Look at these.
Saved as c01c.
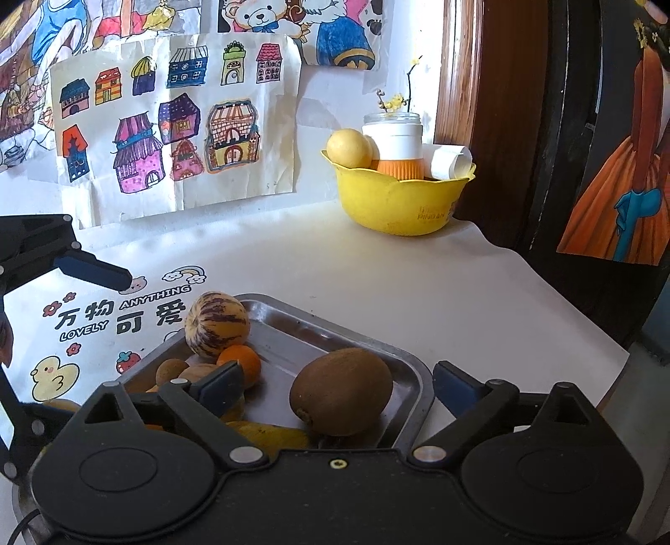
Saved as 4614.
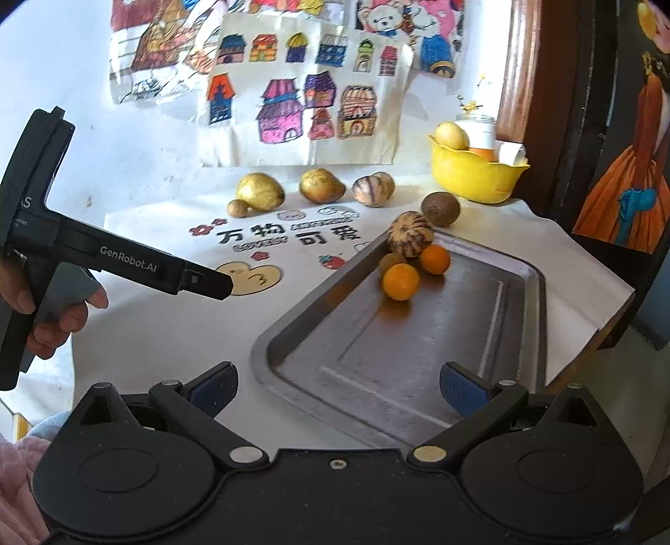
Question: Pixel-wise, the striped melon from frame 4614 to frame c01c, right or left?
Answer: left

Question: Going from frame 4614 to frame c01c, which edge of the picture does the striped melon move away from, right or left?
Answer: right

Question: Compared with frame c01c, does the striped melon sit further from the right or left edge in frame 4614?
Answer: left

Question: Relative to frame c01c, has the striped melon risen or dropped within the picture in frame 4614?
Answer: risen

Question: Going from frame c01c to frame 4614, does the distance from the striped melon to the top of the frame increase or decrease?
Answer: decrease

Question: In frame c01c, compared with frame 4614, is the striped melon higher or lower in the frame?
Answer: lower

